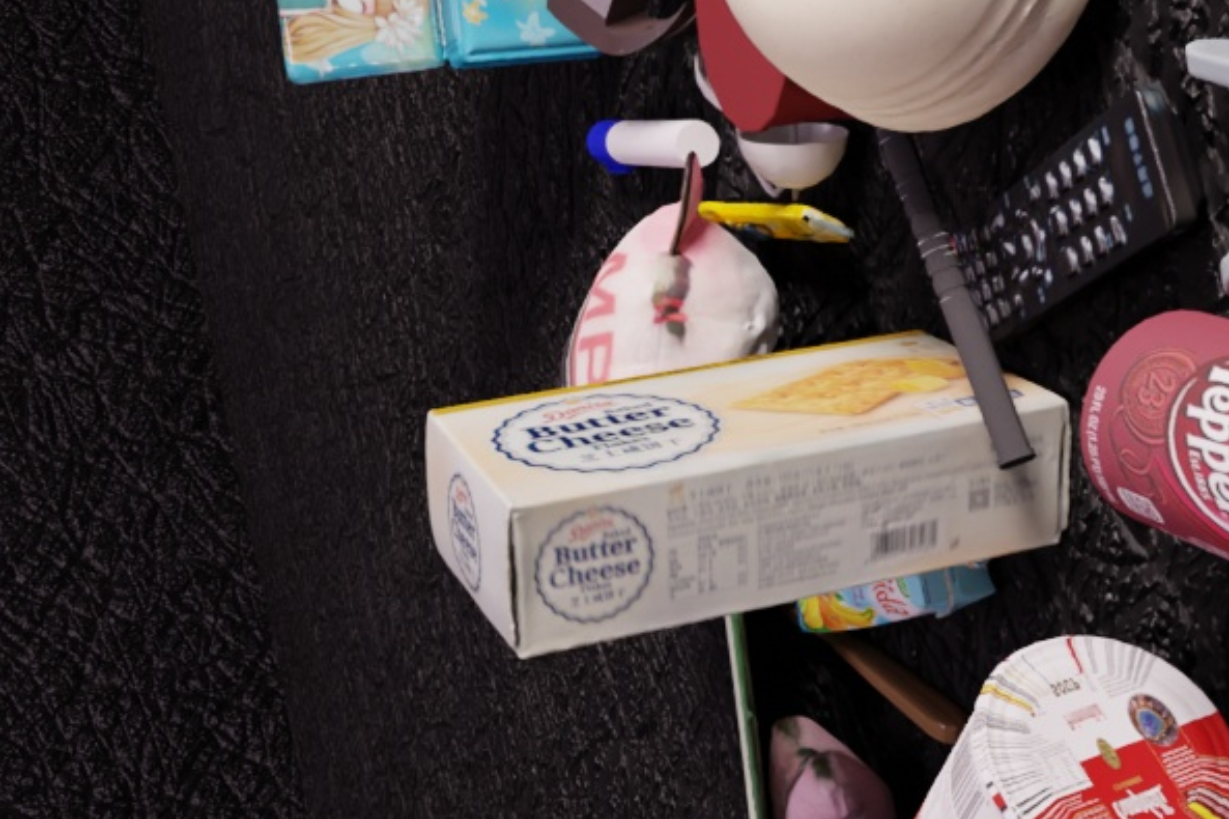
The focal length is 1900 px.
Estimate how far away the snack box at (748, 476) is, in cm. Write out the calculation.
Opposite edges: (432, 540), (1072, 435)
Physical size across the line of sight: about 23.2 cm
Size in pixels = sqrt((1072 - 432)^2 + (540 - 435)^2) = 649 px
Depth = focal length * physical size / size in pixels = 1900 * 23.2 / 649 = 67.9 cm
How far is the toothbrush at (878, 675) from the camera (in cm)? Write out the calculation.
Opposite edges: (809, 625), (955, 741)
Physical size across the line of sight: about 8.1 cm
Size in pixels = sqrt((955 - 809)^2 + (741 - 625)^2) = 186 px
Depth = focal length * physical size / size in pixels = 1900 * 8.1 / 186 = 82.7 cm
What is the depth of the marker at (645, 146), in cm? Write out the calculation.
Opposite edges: (587, 148), (721, 144)
Physical size across the line of sight: about 6.9 cm
Size in pixels = sqrt((721 - 587)^2 + (148 - 144)^2) = 134 px
Depth = focal length * physical size / size in pixels = 1900 * 6.9 / 134 = 97.8 cm
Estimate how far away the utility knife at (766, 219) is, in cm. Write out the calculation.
Opposite edges: (699, 213), (848, 227)
Physical size across the line of sight: about 6.6 cm
Size in pixels = sqrt((848 - 699)^2 + (227 - 213)^2) = 150 px
Depth = focal length * physical size / size in pixels = 1900 * 6.6 / 150 = 83.6 cm
